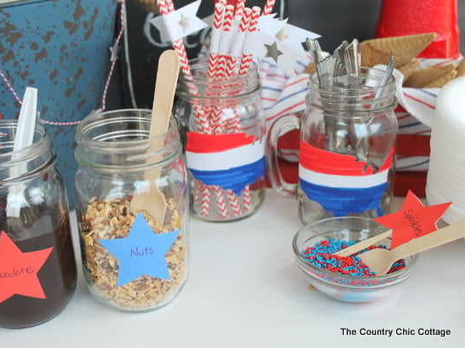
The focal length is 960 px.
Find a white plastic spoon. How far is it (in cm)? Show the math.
Pixel: (20, 145)
Edge pixels: (11, 216), (31, 87)
Size in pixels = sqrt((31 - 11)^2 + (216 - 87)^2) = 131 px
Physical size ≈ 9.2 cm
Depth = focal length * physical size / size in pixels = 960 * 9.2 / 131 = 67.4 cm
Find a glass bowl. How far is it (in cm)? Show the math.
Pixel: (346, 281)
Edge pixels: (297, 233), (397, 288)
Size in pixels = sqrt((397 - 297)^2 + (288 - 233)^2) = 114 px
Physical size ≈ 8.4 cm
Depth = focal length * physical size / size in pixels = 960 * 8.4 / 114 = 70.7 cm
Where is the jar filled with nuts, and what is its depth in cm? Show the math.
Pixel: (131, 210)
Edge pixels: (122, 111), (141, 310)
Size in pixels = sqrt((141 - 122)^2 + (310 - 111)^2) = 200 px
Physical size ≈ 14.6 cm
Depth = focal length * physical size / size in pixels = 960 * 14.6 / 200 = 70.1 cm
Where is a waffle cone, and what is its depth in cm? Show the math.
Pixel: (395, 48)
Edge pixels: (361, 56), (437, 35)
Size in pixels = sqrt((437 - 361)^2 + (56 - 35)^2) = 79 px
Physical size ≈ 6.9 cm
Depth = focal length * physical size / size in pixels = 960 * 6.9 / 79 = 83.8 cm
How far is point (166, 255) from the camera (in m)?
0.703
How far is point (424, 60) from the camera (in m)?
0.889
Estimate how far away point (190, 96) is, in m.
0.808
